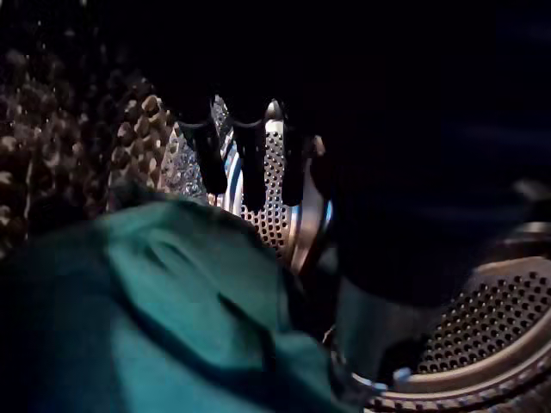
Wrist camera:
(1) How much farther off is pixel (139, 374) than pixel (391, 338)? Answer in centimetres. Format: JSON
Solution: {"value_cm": 3.4}
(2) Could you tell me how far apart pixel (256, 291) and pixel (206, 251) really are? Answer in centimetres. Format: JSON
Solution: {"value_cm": 3.3}
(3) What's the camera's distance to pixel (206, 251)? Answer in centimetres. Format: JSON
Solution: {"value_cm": 13.3}
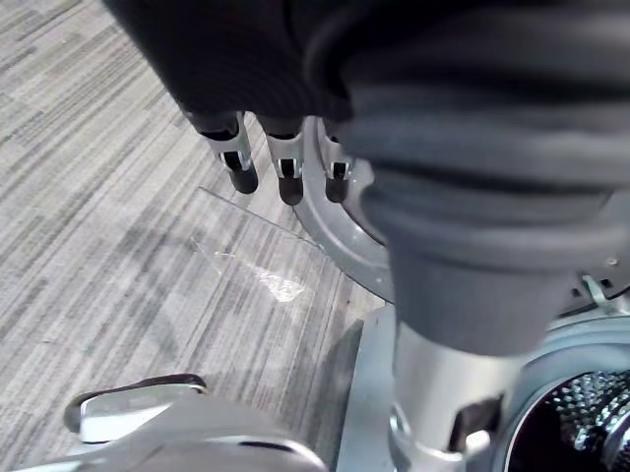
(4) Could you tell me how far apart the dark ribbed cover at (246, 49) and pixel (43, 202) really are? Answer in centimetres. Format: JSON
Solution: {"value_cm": 65.3}
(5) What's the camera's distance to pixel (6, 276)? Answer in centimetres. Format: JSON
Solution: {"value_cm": 45.1}
